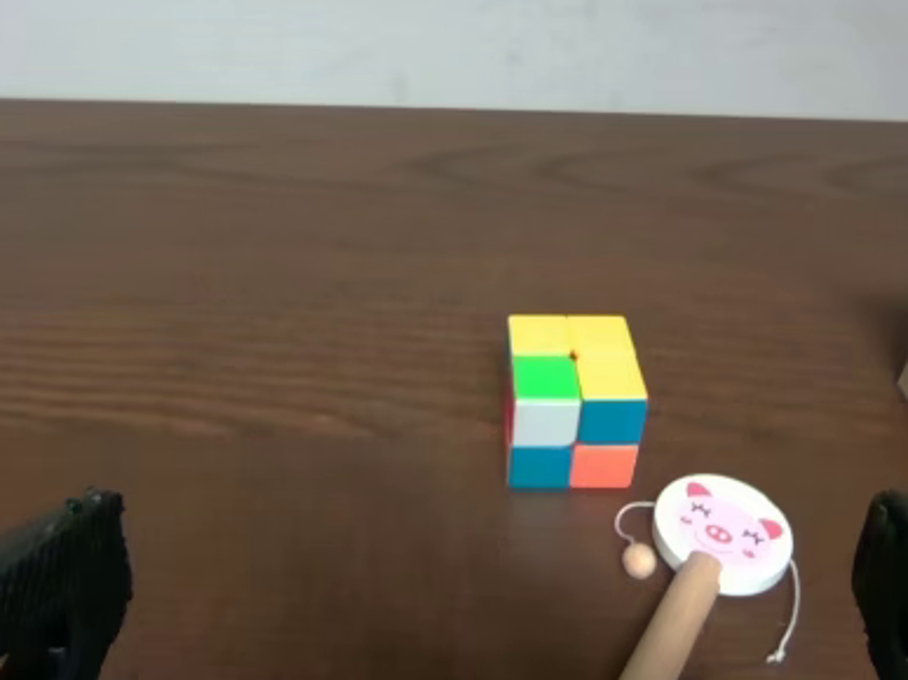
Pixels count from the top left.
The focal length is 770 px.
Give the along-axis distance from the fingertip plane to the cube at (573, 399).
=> 15.8 cm
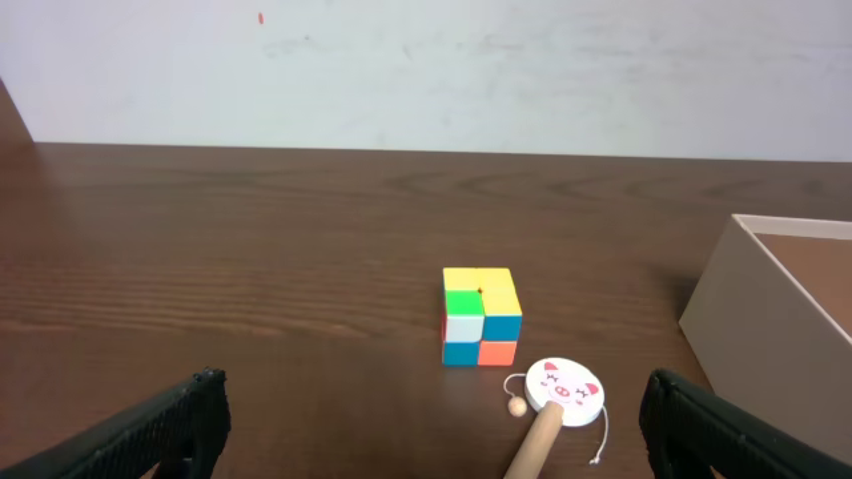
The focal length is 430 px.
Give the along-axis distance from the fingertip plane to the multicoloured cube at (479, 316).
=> 15.9 cm
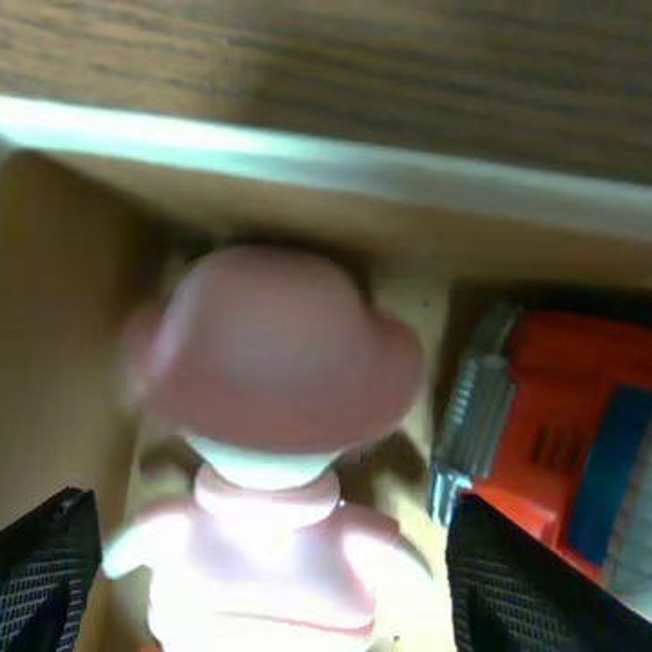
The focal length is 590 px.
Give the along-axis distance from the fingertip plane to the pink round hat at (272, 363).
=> 2.9 cm
